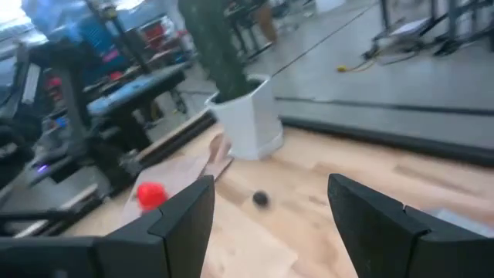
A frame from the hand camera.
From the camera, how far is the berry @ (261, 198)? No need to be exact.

~0.41 metres

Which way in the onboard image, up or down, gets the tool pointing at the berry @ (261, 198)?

down

